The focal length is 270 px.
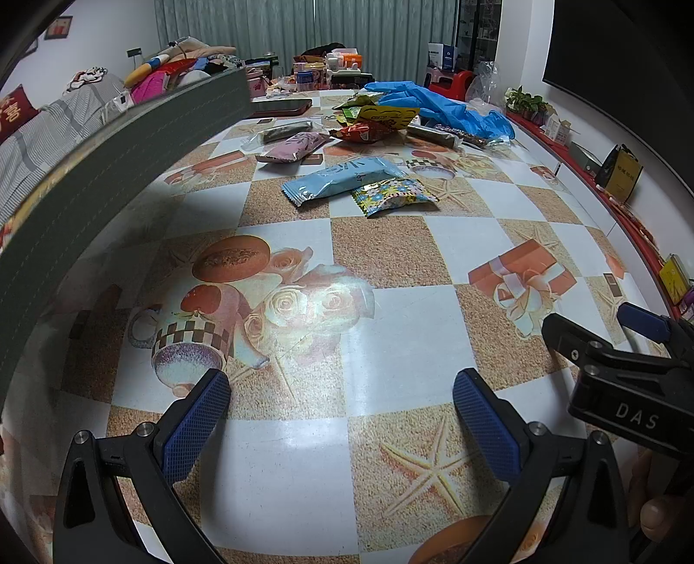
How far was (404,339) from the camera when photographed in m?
0.124

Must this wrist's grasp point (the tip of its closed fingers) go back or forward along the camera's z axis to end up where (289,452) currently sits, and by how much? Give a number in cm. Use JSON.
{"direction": "back", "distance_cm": 3.6}

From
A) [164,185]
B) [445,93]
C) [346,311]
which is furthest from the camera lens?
[445,93]

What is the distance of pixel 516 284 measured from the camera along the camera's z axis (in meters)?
0.143

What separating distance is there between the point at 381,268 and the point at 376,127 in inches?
7.57

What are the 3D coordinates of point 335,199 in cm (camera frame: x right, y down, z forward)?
(-0.4, -7.2, 18.8)

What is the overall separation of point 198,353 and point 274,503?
0.263 feet

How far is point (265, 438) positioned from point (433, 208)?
183mm

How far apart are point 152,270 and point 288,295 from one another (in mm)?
105

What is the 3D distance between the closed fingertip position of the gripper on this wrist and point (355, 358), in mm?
15

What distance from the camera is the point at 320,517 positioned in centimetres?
7.7

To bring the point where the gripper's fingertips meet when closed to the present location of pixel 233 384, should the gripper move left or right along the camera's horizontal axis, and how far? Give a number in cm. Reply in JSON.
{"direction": "left", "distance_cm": 4.9}

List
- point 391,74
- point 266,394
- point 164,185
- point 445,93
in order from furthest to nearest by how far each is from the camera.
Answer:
point 391,74 → point 445,93 → point 164,185 → point 266,394

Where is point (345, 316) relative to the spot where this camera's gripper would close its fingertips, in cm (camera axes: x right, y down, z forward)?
(0.3, -2.5, 0.1)

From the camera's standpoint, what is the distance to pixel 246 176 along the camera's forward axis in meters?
0.214

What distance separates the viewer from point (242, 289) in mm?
141

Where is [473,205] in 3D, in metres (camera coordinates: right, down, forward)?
(0.109, -0.075, 0.190)

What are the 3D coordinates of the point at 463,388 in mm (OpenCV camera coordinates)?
(51, 38, 97)

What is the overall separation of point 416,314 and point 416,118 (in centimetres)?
30.7

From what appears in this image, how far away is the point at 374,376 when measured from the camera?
114 millimetres

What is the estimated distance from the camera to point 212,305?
0.135 m

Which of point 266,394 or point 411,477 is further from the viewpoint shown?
point 266,394

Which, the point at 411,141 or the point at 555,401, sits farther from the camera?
the point at 411,141

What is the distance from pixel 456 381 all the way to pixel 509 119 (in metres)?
2.292

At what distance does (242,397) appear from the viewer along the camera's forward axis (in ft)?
0.353

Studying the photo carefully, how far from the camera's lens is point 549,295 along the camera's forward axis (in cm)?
13.8

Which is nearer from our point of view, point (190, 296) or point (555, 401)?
point (555, 401)
